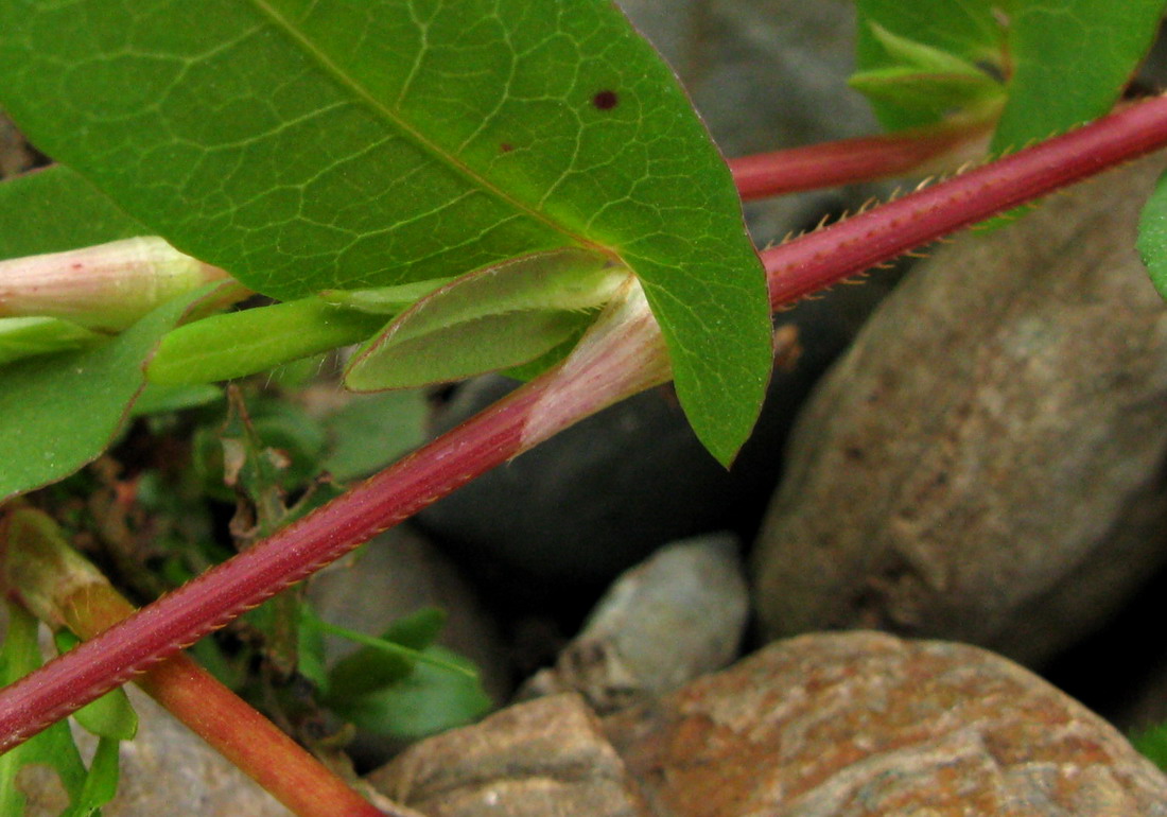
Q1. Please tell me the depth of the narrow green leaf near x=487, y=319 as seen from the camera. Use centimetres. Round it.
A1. Its depth is about 10 cm.

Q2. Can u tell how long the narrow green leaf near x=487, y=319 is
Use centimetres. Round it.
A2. I'd put the narrow green leaf near x=487, y=319 at 2 cm.

